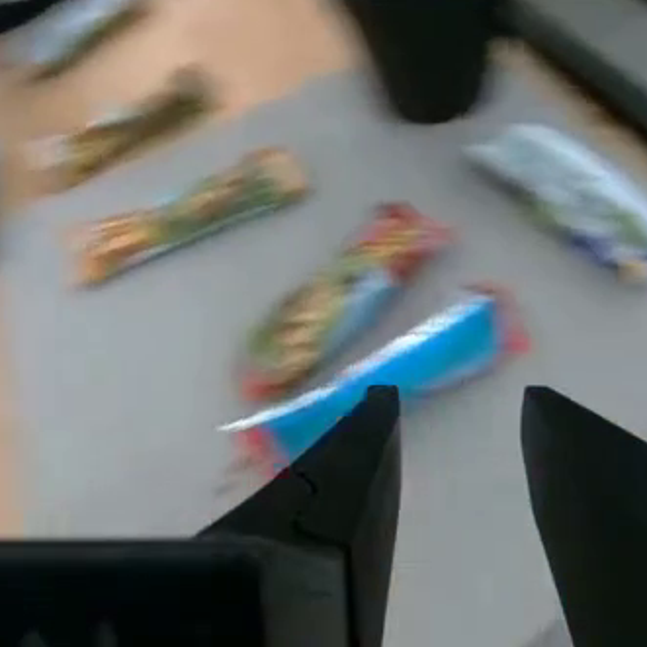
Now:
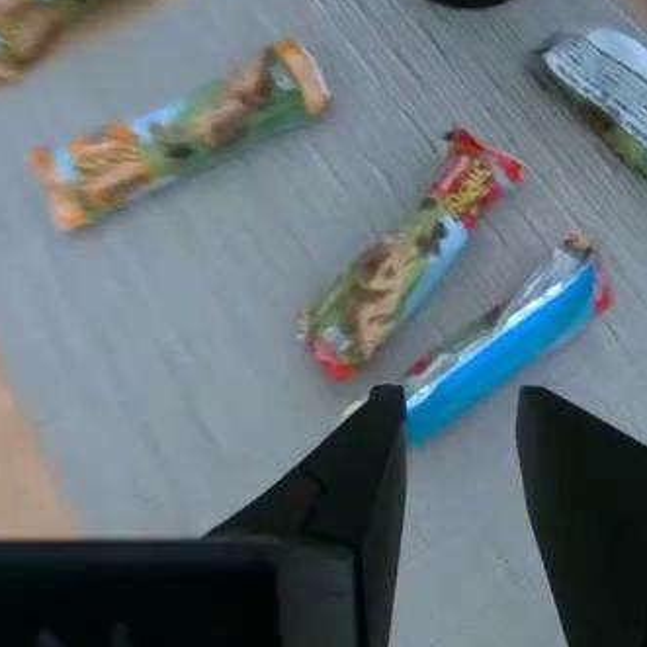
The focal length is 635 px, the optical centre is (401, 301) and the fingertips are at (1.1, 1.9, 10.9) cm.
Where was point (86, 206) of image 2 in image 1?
[103, 264]
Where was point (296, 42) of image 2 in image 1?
[287, 148]
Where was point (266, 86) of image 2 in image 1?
[251, 177]
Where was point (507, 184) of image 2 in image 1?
[432, 241]
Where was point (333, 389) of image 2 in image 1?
[253, 404]
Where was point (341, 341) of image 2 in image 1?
[266, 364]
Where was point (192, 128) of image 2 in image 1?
[187, 206]
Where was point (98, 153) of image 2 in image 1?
[118, 226]
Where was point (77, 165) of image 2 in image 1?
[101, 232]
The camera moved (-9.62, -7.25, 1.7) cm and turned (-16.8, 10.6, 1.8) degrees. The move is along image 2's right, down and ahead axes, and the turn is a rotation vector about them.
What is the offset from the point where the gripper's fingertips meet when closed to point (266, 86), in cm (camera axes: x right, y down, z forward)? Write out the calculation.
Match in image 1: (251, 177)
Lens distortion: small
Corrected for the turn = (251, 177) rotated by (16.8, -10.6, -1.8) degrees = (85, -44)
Parallax in x = 85 − 266 = -181 px
Pixels from centre = 85 − 401 = -316 px
Depth = (focal length × move right − pixels from centre × move ahead) / parallax = (635 × (-9.62) − (-316) × 1.7) / (-181) = (-6108.7 − (-537.2)) / (-181) = -5571.5 / (-181) = 30.8 cm
Right of the camera = (x − centre x) × depth / focal length = (266 − 401) × 30.8 / 635 = -6.5 cm
Down from the camera = (y − centre y) × depth / focal length = (86 − 301) × 30.8 / 635 = -10.4 cm
From the fingertips = (right, down, depth) − fingertips = (-6.5, -10.4, 30.8) − (1.1, 1.9, 10.9) = (-7.6, -12.3, 19.9) cm
Between the fingers? no
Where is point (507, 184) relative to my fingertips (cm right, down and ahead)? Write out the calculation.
Match in image 1: (432, 241)
Lens distortion: small
Corrected for the turn = (432, 241) rotated by (16.8, -10.6, -1.8) degrees = (306, 41)
Parallax in x = 306 − 507 = -201 px
Pixels from centre = 306 − 401 = -95 px
Depth = (focal length × move right − pixels from centre × move ahead) / parallax = (635 × (-9.62) − (-95) × 1.7) / (-201) = (-6108.7 − (-161.5)) / (-201) = -5947.2 / (-201) = 29.6 cm
Right of the camera = (x − centre x) × depth / focal length = (507 − 401) × 29.6 / 635 = 4.9 cm
Down from the camera = (y − centre y) × depth / focal length = (184 − 301) × 29.6 / 635 = -5.5 cm
From the fingertips = (right, down, depth) − fingertips = (4.9, -5.5, 29.6) − (1.1, 1.9, 10.9) = (3.8, -7.4, 18.7) cm
Between the fingers? no
